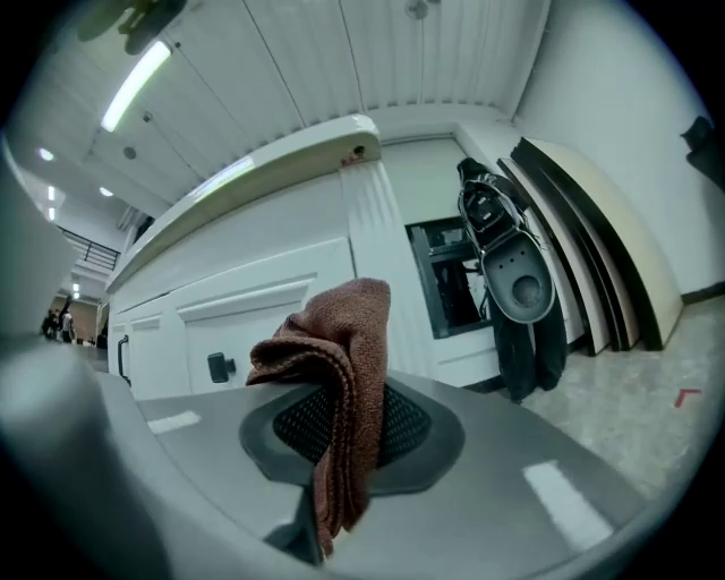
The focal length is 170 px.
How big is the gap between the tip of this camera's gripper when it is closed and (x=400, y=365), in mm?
42

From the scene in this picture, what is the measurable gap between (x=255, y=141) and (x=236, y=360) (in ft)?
8.620

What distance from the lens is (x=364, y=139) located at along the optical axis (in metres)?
0.148

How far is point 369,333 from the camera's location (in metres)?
0.084

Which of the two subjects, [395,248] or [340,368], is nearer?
[340,368]

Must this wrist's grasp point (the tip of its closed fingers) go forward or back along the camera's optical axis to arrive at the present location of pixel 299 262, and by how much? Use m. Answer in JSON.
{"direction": "forward", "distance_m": 0.046}

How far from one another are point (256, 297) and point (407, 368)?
0.152 metres

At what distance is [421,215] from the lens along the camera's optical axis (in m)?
1.385

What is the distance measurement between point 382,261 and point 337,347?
0.286 feet

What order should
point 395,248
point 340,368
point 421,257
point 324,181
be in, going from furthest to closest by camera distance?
1. point 421,257
2. point 324,181
3. point 395,248
4. point 340,368

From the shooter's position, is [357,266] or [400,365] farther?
[357,266]

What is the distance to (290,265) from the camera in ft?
0.501

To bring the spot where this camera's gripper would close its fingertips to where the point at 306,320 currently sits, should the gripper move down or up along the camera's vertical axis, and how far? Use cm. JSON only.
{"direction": "up", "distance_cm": 3.3}

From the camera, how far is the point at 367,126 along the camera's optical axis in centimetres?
14.0

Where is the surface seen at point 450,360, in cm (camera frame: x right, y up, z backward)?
(52.4, -45.2, -89.8)

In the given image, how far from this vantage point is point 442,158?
1483 mm

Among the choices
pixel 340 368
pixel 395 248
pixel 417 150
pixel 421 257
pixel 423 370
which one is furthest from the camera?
pixel 417 150

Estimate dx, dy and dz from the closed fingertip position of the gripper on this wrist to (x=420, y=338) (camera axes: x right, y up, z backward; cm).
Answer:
(5.3, 1.1, -2.0)

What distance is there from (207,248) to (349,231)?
0.675 feet

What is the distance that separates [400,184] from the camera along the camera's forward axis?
1498mm

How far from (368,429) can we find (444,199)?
1.726 m

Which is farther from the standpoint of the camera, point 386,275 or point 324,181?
point 324,181

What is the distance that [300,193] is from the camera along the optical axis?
0.177 m

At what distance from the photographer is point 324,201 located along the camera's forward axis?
0.553ft

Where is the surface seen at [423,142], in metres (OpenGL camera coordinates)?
(0.712, 1.659, -1.580)

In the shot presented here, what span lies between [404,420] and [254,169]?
258 mm

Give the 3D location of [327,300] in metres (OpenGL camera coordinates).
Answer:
(-0.019, -0.009, -0.092)
